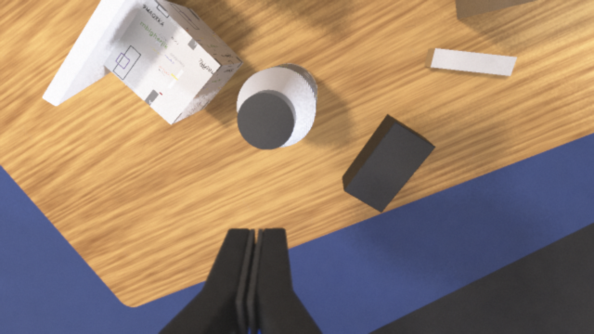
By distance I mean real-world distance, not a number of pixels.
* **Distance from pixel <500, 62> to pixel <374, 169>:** 4.8 inches
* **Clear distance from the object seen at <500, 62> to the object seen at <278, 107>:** 3.5 inches
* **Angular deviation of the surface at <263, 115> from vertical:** 90°
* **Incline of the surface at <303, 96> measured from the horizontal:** 63°
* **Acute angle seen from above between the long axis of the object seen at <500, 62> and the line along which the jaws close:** 6°
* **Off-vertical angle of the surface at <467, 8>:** 0°
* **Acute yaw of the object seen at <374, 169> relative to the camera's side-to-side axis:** 60°
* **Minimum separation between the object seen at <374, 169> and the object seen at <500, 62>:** 1.8 inches
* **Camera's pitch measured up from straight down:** 22°
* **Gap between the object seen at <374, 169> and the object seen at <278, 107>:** 2.3 inches
